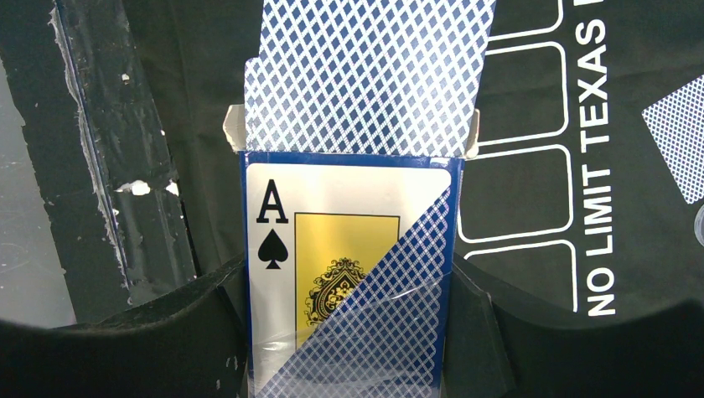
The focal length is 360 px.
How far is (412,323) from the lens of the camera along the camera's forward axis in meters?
0.113

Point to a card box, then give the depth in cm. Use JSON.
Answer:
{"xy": [333, 250], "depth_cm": 11.0}

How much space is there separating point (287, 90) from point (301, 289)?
0.060 meters

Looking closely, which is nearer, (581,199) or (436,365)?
(436,365)

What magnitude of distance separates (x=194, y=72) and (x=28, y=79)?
0.138 metres

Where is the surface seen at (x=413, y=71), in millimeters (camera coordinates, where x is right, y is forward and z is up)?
(17, 101, 35)

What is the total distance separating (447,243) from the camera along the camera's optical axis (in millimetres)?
108

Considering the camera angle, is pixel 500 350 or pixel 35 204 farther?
pixel 35 204

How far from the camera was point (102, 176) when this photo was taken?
30.6 centimetres

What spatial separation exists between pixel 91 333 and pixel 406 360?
0.089 meters

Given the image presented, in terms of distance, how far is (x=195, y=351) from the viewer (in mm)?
85

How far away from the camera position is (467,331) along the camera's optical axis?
104mm

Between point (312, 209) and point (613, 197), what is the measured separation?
0.290 m

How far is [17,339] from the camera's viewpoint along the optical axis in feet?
0.139

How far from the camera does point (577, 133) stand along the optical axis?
28.5 cm

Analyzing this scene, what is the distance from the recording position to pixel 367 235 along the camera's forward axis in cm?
10.9

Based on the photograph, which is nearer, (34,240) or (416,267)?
(416,267)

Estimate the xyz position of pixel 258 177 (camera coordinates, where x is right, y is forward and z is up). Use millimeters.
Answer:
(-27, 106, 6)
